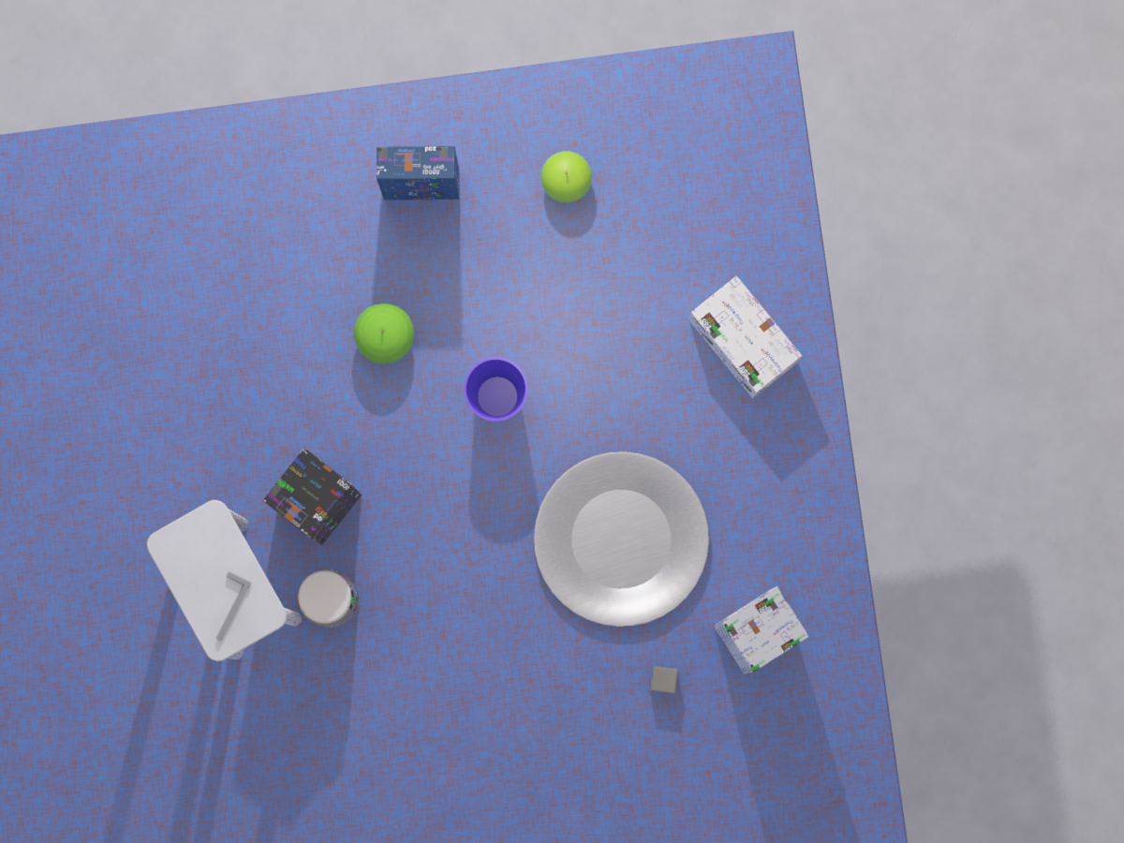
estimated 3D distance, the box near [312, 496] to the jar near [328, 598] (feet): 0.5
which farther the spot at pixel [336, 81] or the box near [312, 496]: spot at pixel [336, 81]
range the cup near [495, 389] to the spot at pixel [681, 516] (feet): 0.9
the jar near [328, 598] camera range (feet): 12.8
